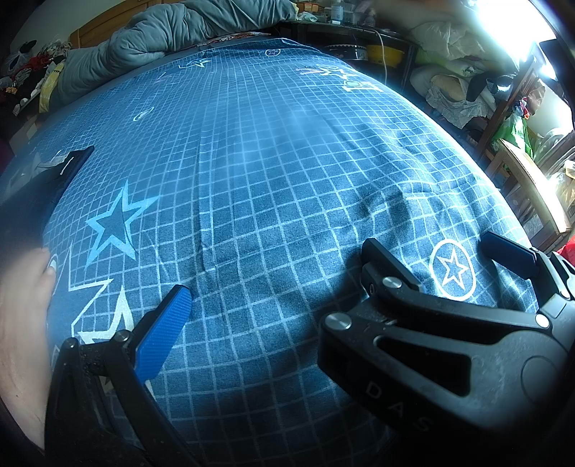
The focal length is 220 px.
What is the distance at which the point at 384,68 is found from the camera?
91.2 centimetres

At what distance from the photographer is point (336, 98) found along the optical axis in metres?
0.254

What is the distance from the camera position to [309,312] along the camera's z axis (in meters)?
0.120

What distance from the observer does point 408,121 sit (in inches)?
8.46

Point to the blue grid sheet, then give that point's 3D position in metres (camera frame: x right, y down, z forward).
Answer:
[272, 161], at (-0.010, -0.061, 0.186)

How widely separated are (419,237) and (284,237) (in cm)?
9.7

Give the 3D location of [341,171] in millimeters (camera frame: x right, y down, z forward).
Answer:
(47, -51, 177)

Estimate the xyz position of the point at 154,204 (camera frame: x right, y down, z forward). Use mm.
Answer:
(-104, -22, 156)

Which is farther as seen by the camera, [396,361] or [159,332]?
[159,332]

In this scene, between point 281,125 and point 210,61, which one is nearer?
point 281,125

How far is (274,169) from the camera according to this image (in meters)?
0.181

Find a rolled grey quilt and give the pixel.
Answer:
(172, 32)

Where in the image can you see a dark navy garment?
(36, 194)

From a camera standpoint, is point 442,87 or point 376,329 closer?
point 376,329

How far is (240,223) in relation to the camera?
150 millimetres

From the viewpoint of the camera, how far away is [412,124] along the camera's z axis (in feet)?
0.692

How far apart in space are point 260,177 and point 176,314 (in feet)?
0.393

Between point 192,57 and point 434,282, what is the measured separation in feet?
2.748

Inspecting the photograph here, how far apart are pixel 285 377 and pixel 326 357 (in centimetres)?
4.1

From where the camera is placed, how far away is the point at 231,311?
121 mm
